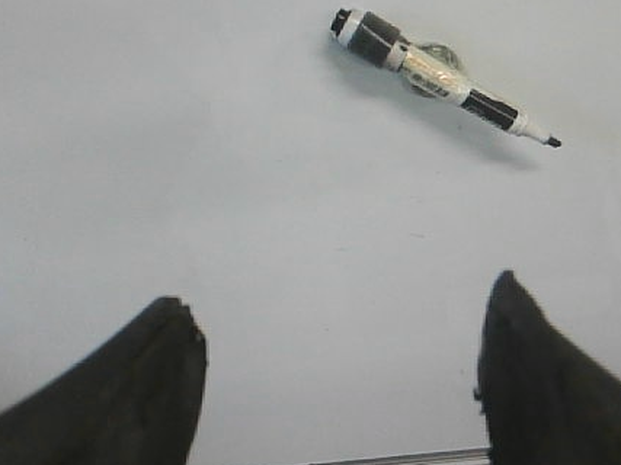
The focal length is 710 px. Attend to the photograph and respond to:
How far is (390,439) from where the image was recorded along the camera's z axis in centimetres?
48.4

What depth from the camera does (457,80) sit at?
0.36 m

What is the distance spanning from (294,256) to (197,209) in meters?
0.07

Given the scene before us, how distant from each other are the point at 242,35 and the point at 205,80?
33 millimetres

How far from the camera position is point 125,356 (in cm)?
9.7

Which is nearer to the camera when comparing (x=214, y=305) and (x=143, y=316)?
(x=143, y=316)

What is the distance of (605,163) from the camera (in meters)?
0.40

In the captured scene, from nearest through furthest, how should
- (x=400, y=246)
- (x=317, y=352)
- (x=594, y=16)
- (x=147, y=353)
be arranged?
(x=147, y=353) → (x=594, y=16) → (x=400, y=246) → (x=317, y=352)

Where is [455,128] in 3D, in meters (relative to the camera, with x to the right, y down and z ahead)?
(0.083, -0.059, 0.400)

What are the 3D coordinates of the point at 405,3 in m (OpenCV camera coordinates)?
(0.051, -0.123, 0.376)

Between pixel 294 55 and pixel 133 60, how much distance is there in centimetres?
8.9

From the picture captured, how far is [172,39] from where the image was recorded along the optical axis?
0.39 metres

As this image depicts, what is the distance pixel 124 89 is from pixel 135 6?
0.05 m

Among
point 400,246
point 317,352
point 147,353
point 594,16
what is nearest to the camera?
point 147,353

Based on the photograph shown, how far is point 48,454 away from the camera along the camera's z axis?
7.5 centimetres

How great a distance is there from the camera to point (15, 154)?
420 mm

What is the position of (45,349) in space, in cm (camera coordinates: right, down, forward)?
(-16.8, 7.4, 47.0)

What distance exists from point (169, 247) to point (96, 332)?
77mm

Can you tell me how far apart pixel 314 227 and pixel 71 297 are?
158mm

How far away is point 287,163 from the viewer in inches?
16.28

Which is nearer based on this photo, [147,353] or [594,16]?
[147,353]

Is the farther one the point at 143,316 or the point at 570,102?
the point at 570,102

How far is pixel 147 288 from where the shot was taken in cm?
45.0
